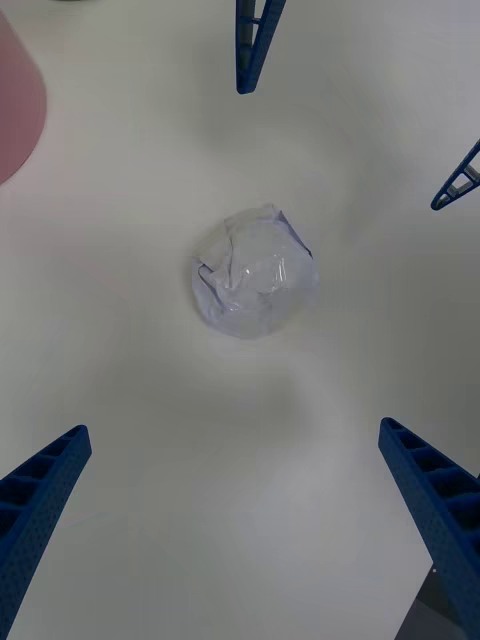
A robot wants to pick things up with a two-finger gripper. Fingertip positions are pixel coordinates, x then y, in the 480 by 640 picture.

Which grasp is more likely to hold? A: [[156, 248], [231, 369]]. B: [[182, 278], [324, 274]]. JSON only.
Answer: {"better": "B", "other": "slips"}

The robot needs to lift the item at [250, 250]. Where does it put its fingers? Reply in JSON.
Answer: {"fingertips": [[180, 273], [326, 280]]}

